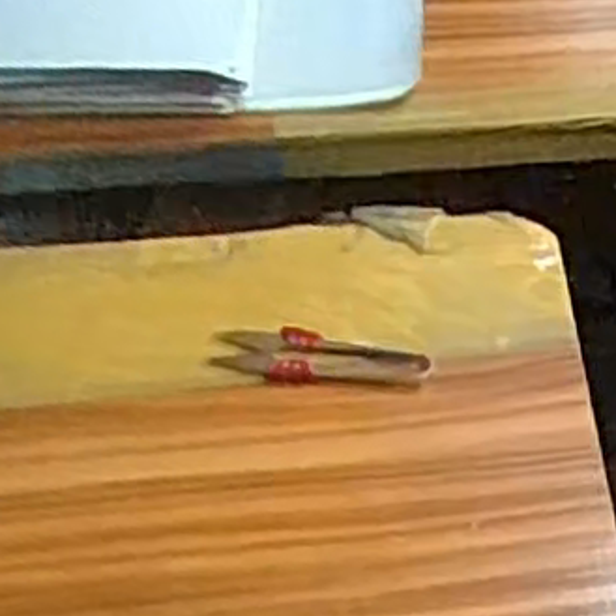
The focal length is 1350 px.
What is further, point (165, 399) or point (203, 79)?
point (203, 79)

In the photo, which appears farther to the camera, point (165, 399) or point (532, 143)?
point (532, 143)

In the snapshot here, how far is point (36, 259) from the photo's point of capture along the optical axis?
2.229 ft

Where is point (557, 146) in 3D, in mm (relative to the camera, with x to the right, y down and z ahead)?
(137, -88, 740)

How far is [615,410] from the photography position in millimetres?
1496

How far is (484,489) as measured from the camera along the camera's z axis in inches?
22.55

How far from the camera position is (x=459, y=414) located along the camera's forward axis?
60.0 centimetres

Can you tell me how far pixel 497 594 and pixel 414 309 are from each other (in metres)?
0.155

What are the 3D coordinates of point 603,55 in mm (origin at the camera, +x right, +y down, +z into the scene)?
(165, -141, 753)

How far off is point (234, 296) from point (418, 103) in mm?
164

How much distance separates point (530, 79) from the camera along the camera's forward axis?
0.742 metres

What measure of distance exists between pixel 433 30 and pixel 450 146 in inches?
3.02

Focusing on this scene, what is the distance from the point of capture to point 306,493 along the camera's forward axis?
57.9 centimetres

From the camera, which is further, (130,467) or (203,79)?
(203,79)

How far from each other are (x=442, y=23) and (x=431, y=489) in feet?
1.032

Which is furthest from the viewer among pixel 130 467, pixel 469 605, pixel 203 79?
pixel 203 79

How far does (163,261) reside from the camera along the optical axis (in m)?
0.669

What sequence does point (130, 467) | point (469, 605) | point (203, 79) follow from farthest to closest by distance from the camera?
point (203, 79) > point (130, 467) > point (469, 605)

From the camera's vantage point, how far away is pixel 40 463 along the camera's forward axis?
0.599 m

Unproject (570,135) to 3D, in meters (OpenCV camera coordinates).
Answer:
(0.143, -0.093, 0.732)

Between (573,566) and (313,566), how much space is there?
107mm

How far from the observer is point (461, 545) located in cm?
55.4

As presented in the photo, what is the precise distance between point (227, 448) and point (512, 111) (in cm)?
25.9
